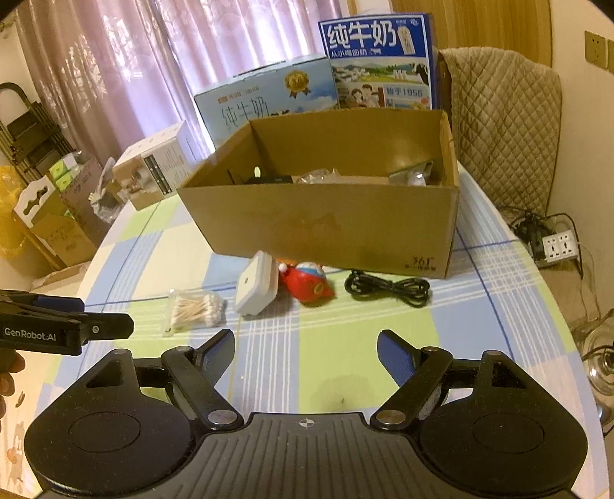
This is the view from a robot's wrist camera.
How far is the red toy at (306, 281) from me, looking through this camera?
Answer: 31.1 centimetres
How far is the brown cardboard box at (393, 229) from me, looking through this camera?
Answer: 28.1 centimetres
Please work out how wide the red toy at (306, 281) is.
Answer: 4.5 centimetres
